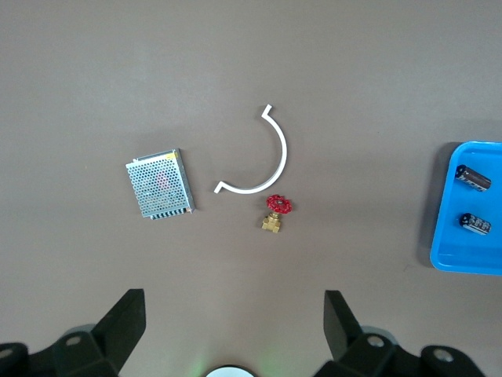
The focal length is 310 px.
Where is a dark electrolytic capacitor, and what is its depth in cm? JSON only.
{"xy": [464, 173], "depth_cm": 56.1}
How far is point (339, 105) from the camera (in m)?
0.578
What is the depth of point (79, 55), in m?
0.572
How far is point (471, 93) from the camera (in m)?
0.566
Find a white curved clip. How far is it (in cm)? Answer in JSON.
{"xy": [269, 182], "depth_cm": 59.1}
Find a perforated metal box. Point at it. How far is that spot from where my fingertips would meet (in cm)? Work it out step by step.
Where the fingertips would meet: at (234, 306), depth ≈ 16.4 cm
Perforated metal box: at (158, 176), depth ≈ 58.3 cm
Forward = object depth − fingertip depth = 58.3 − 16.4 = 41.9 cm
Right of the fingertips ≈ -17.3 cm
Down from the fingertips ≈ -9.2 cm
Total distance = √(forward² + right² + down²) = √(41.9² + (-17.3)² + (-9.2)²) = 46.3 cm
